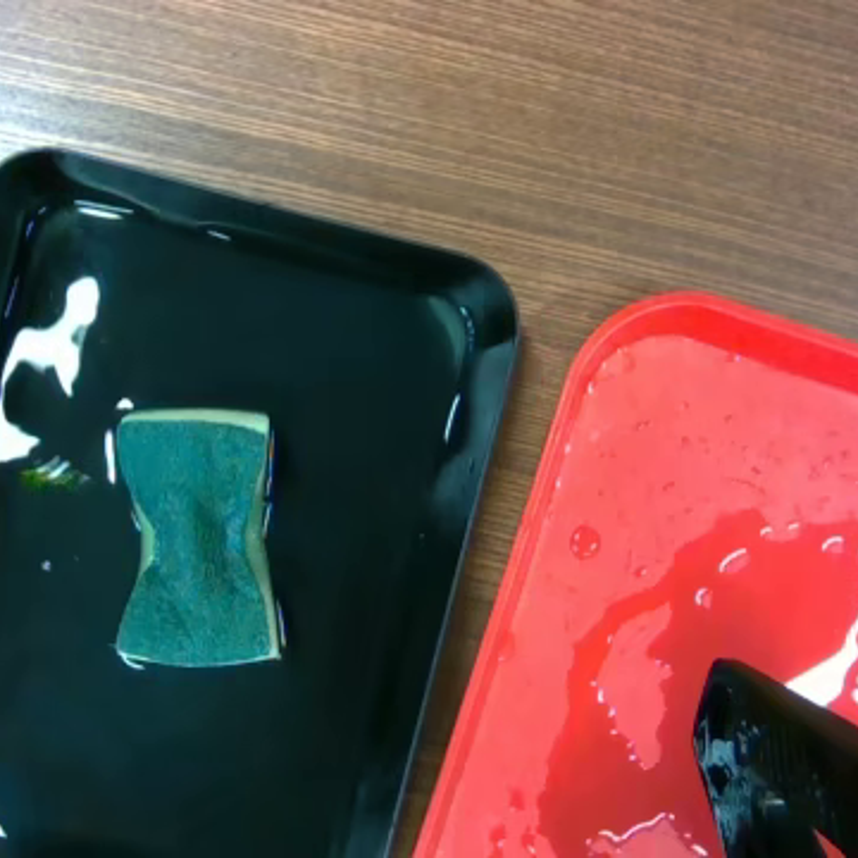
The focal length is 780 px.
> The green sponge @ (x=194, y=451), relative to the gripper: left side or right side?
left
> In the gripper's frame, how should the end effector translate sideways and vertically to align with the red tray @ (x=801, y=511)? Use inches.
right 7.7 inches, down 3.6 inches
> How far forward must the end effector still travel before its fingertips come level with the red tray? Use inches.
7.5 inches
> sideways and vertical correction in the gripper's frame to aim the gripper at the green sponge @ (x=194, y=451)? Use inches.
left 1.6 inches, down 2.0 inches
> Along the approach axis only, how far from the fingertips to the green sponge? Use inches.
6.5 inches
